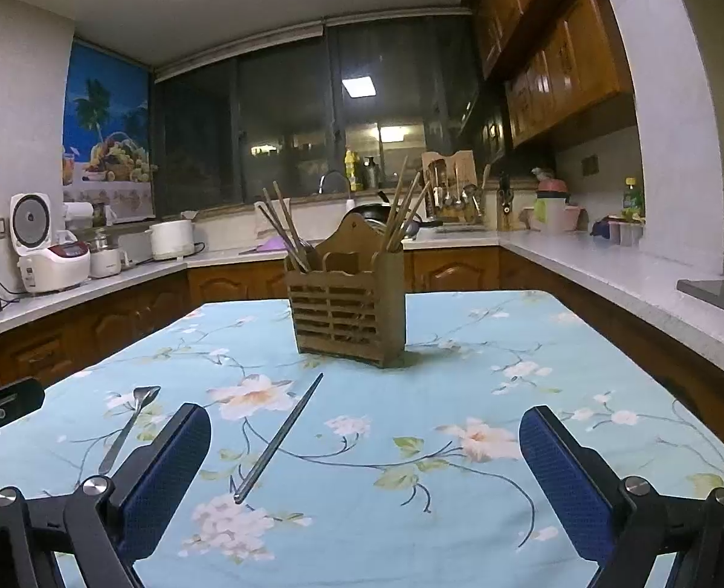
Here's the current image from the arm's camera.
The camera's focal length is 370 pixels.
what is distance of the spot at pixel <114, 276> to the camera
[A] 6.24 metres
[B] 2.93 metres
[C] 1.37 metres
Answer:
[C]
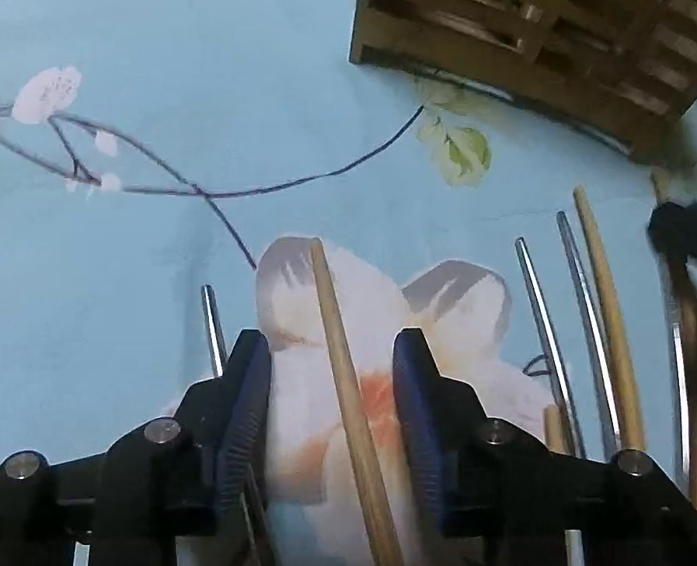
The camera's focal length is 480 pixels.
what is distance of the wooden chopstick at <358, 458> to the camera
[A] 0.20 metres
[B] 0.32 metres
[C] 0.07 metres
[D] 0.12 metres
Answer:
[D]
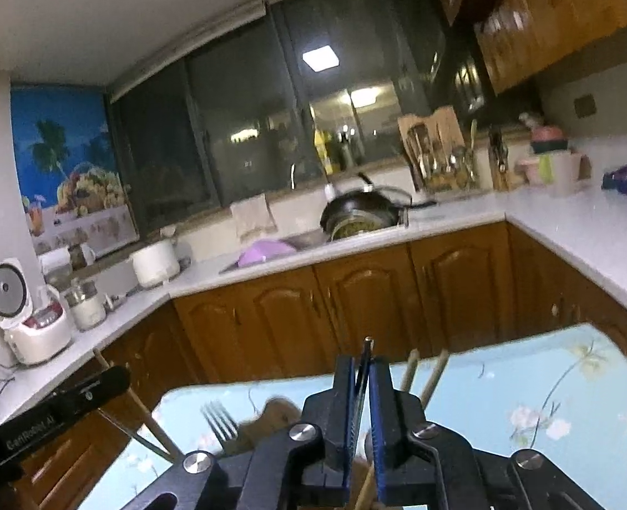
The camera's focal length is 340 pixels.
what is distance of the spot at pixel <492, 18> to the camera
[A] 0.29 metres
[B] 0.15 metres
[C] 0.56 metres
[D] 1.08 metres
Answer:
[D]
